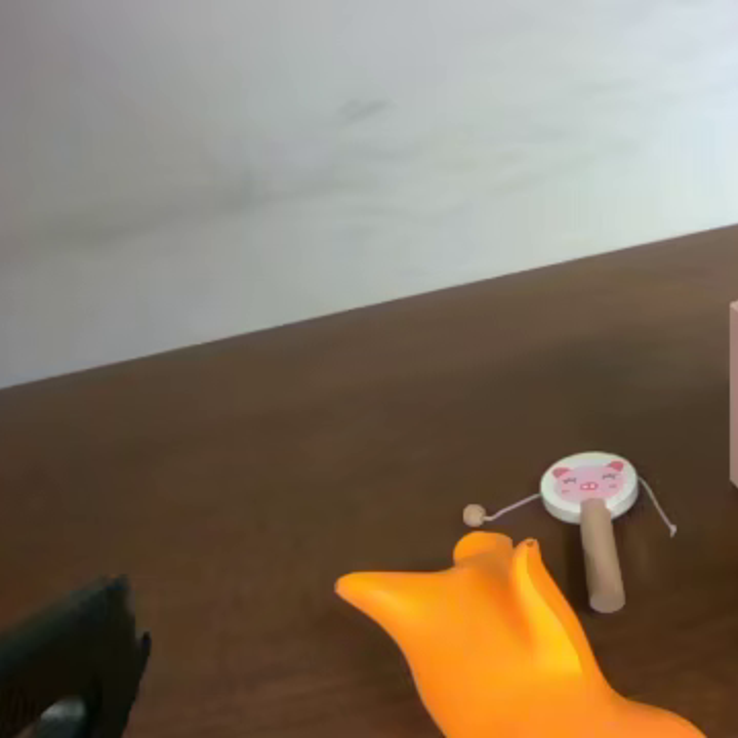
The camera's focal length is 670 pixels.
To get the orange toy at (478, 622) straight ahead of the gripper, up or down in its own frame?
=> Down.
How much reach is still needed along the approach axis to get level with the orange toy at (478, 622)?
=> About 0.09 metres.
